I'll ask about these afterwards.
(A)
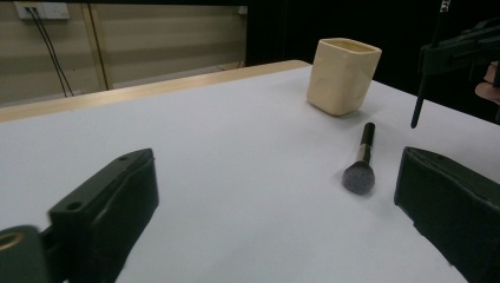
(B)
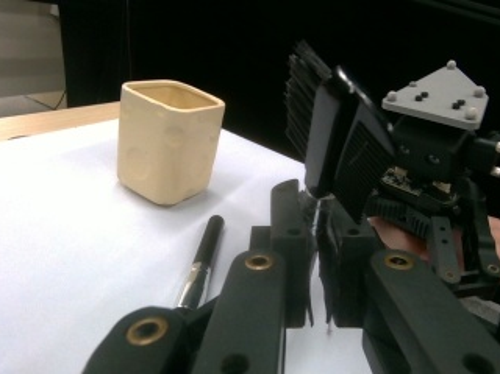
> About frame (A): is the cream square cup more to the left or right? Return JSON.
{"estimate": "right"}
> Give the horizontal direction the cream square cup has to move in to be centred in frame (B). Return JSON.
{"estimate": "right"}
